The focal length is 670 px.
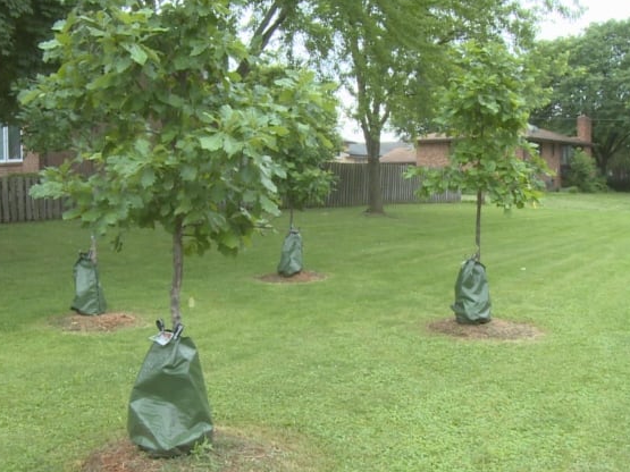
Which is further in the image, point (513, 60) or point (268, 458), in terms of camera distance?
point (513, 60)

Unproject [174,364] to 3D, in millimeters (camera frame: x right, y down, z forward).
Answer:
(-758, 694, 3590)

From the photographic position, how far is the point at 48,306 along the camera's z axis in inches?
315

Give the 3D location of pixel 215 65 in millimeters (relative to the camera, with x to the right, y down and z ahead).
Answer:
(-549, -937, 3655)

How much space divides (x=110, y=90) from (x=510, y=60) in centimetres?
474

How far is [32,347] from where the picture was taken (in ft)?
20.6

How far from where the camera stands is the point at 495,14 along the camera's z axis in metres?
18.4

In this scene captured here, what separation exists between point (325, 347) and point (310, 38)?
9397 millimetres

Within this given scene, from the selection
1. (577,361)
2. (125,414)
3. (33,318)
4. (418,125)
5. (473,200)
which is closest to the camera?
(125,414)

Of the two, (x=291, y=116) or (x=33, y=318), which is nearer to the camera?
(x=291, y=116)

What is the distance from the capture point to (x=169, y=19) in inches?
139

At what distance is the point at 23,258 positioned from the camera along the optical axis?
11896 millimetres

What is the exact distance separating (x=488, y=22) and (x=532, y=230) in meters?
5.76

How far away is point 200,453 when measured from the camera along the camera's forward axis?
3.71m

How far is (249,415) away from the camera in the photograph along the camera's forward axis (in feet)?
15.2

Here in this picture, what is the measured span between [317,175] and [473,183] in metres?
4.69

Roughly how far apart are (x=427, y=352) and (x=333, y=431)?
2169 millimetres

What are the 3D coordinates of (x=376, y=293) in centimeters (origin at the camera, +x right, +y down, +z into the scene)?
(84, 79, 932)

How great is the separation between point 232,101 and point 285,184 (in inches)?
300

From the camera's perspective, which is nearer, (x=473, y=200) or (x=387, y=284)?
(x=387, y=284)

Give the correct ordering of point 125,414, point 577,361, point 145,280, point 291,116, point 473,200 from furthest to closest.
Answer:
point 473,200, point 145,280, point 577,361, point 125,414, point 291,116

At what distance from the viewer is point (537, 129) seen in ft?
155

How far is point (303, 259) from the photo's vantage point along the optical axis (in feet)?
40.8
